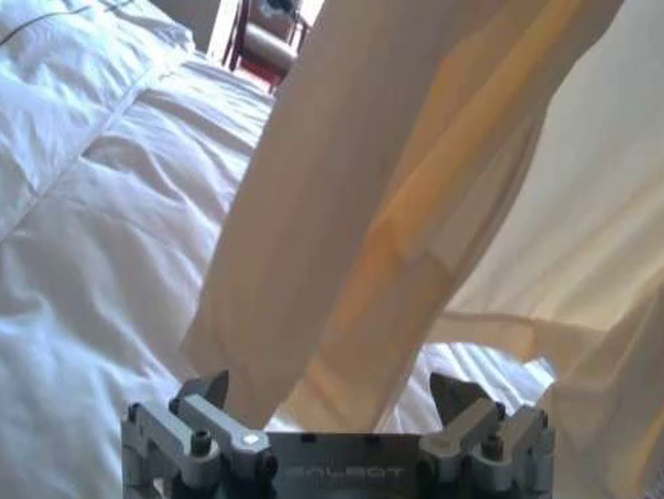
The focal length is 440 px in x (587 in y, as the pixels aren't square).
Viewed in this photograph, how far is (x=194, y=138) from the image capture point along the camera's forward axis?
36.17 inches

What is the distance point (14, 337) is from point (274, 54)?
2820 mm

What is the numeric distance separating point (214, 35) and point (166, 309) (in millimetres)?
2813

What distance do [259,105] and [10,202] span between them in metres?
0.90

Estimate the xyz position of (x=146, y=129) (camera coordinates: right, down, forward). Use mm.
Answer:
(-365, -178, 828)

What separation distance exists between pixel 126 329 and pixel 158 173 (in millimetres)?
295

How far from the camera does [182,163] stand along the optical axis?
80.0 centimetres

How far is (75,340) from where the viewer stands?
0.45m

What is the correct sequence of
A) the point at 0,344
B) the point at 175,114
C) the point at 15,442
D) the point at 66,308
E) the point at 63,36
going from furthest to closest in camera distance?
the point at 175,114, the point at 63,36, the point at 66,308, the point at 0,344, the point at 15,442

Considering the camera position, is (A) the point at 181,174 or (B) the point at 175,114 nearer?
(A) the point at 181,174

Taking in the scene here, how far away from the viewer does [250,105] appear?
129.0 centimetres

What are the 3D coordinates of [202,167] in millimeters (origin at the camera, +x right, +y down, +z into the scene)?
(-254, -121, 834)

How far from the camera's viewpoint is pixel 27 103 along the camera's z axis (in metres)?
0.59

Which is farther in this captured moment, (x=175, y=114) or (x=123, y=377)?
(x=175, y=114)

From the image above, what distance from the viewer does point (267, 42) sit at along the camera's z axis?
2.99m

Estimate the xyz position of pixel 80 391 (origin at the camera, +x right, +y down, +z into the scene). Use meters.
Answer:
(-0.245, 0.103, 0.410)

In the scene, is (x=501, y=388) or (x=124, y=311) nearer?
(x=124, y=311)

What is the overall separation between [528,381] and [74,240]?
0.81m

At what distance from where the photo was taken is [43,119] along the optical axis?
60.2 centimetres

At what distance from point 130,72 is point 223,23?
2478 mm

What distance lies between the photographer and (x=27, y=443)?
35.6 centimetres

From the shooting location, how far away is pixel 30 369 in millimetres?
398

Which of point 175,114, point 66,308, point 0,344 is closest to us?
point 0,344
